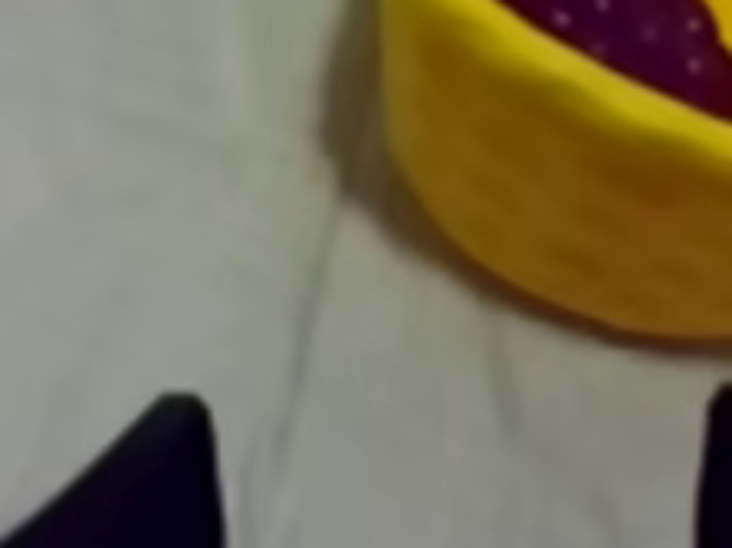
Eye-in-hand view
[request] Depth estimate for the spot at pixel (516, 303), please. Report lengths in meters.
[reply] ~0.331 m
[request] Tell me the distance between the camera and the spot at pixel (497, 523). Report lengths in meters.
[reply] ~0.304 m
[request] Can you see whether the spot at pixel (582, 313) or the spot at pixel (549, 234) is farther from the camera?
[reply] the spot at pixel (582, 313)
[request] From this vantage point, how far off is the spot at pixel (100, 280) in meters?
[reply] ~0.312 m
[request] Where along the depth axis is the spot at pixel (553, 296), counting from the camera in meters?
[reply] ~0.319 m
